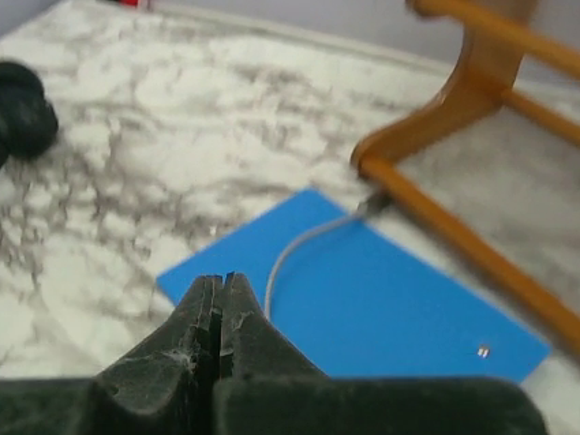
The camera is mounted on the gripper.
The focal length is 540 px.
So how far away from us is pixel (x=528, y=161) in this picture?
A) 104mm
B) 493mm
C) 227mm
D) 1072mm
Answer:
B)
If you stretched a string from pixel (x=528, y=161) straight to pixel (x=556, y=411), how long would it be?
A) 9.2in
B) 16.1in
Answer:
A)
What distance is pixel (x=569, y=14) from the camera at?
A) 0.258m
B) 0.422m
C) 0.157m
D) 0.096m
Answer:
B)
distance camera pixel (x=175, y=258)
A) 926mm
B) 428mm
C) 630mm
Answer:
B)
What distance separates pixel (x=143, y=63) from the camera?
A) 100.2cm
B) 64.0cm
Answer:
B)
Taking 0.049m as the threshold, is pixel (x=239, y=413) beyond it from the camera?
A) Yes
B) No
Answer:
B)
